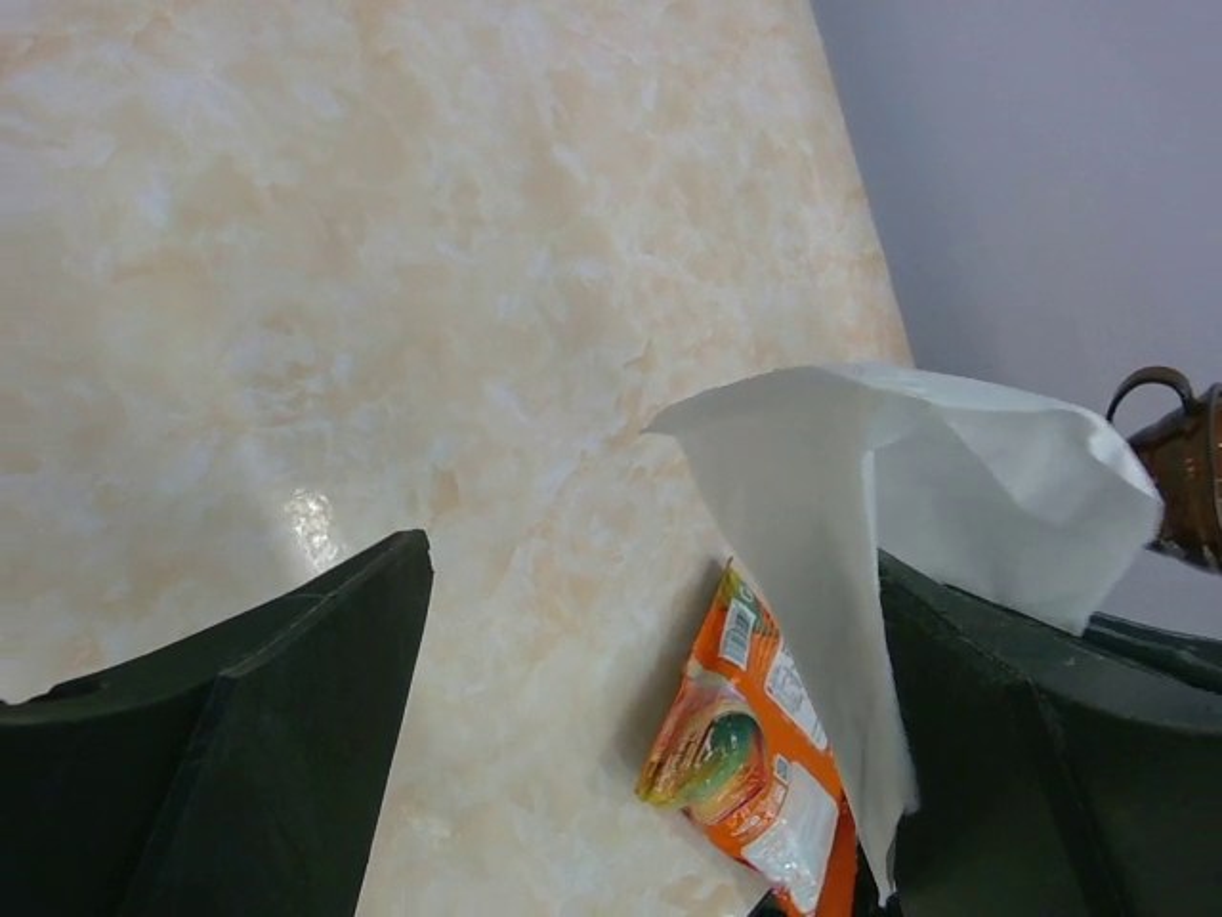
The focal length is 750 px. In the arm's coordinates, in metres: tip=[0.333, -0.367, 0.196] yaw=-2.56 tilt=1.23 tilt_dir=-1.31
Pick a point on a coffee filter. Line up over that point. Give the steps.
Coffee filter: pixel (842, 537)
Spot straight below the gripper: (320, 594)
Offset right in the image ≈ 0.009 m
Offset up in the image ≈ 0.000 m
Image right, in the arm's axes = (cos(yaw), sin(yaw)) = (cos(-2.56), sin(-2.56)) = (-0.836, -0.549)
Image up, in the arm's axes = (-sin(yaw), cos(yaw)) = (0.549, -0.836)
Move = offset right * image right + offset up * image up = 0.009 * (-0.836, -0.549) + 0.000 * (0.549, -0.836) = (-0.008, -0.005) m
Target = tip + move = (0.333, -0.367) + (-0.008, -0.005) = (0.325, -0.372) m
Distance to move = sqrt((-0.008)^2 + (-0.005)^2) = 0.009 m
Lined up before the move (within 0.02 m)? 0.009 < 0.02, so yes
